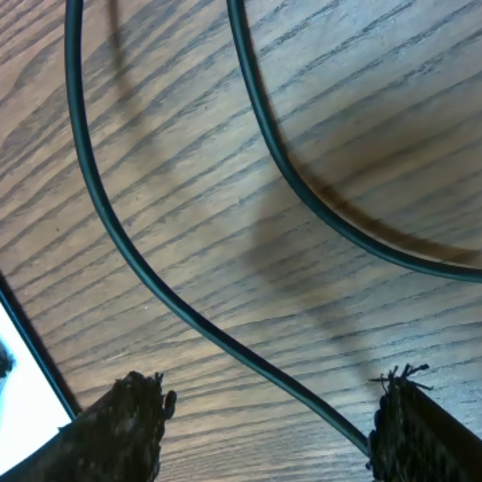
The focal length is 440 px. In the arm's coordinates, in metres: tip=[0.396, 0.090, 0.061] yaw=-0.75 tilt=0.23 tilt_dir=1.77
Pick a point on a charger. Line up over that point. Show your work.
Charger: at (103, 201)
Spot straight below the gripper: (312, 279)
Gap right in the image ≈ -0.064 m
Gap up in the image ≈ 0.032 m
Image right, in the arm's axes = (cos(yaw), sin(yaw)) = (cos(-0.75), sin(-0.75)) = (0.732, -0.682)
Image up, in the arm's axes = (-sin(yaw), cos(yaw)) = (0.682, 0.732)
Move = gap right × image right + gap up × image up = -0.064 × (0.732, -0.682) + 0.032 × (0.682, 0.732) = (-0.025, 0.067) m
New position = tip + move = (0.396, 0.090) + (-0.025, 0.067) = (0.371, 0.157) m
Distance to move = √((-0.025)² + 0.067²) = 0.072 m
Lined up to begin with (within 0.02 m)? 0.072 ≥ 0.02, so no
